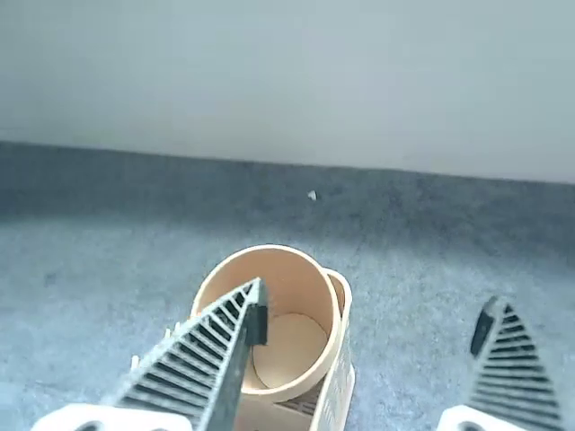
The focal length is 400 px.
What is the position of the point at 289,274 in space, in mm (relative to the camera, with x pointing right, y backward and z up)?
(-4, -222, -32)

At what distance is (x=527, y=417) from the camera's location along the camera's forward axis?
0.076 m

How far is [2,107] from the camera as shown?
52.2 centimetres

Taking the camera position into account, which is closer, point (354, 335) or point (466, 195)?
point (354, 335)

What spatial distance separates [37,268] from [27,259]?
0.074 feet

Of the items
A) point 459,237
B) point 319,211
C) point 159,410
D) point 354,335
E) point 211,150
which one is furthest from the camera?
point 211,150

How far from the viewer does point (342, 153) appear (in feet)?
1.520

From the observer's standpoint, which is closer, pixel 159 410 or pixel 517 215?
pixel 159 410

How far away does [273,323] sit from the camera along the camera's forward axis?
0.256 meters

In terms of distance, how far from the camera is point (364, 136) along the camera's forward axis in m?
0.437

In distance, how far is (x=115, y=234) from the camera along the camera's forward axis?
48.3 cm

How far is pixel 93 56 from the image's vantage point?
41.8 cm

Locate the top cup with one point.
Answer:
(295, 347)

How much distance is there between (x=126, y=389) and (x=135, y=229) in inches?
16.97

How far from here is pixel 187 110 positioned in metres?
0.457

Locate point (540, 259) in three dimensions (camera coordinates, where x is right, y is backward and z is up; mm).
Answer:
(227, -381, -40)

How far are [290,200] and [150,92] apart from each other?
0.195m

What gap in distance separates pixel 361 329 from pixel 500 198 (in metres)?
0.204
